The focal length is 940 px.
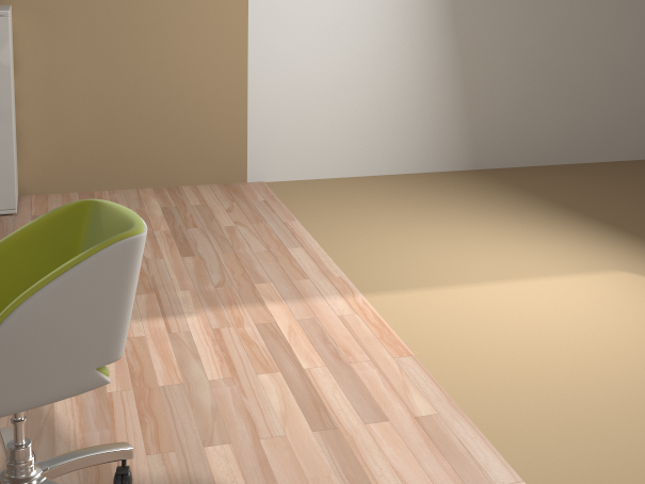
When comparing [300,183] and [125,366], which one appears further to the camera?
[300,183]

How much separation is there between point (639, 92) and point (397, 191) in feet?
6.61

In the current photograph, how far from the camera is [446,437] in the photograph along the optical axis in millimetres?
3047

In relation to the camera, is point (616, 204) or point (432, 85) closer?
point (616, 204)

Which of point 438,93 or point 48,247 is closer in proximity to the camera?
point 48,247

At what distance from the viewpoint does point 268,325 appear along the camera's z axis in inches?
150

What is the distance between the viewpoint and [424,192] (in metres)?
5.67

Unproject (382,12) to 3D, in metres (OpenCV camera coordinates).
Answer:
(0.37, -1.42, 5.68)

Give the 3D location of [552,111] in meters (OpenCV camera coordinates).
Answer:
(1.55, -0.87, 6.24)

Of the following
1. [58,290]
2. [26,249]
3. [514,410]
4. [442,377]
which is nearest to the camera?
[58,290]

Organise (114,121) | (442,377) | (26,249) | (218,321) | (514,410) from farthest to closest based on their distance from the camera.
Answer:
(114,121), (218,321), (442,377), (514,410), (26,249)

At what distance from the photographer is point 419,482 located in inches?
111

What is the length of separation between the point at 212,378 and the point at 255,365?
177 mm

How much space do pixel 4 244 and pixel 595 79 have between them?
476 cm

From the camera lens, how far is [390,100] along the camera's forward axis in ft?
19.3

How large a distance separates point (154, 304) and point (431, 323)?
114cm

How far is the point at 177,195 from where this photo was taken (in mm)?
5491

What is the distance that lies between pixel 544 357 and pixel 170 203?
2521mm

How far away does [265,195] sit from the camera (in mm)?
5526

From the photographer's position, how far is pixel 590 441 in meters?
3.04

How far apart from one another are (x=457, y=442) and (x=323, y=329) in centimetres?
91

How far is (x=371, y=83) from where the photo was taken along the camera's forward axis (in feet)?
19.1

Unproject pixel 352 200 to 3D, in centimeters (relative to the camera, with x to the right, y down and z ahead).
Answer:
(17, -24, 548)
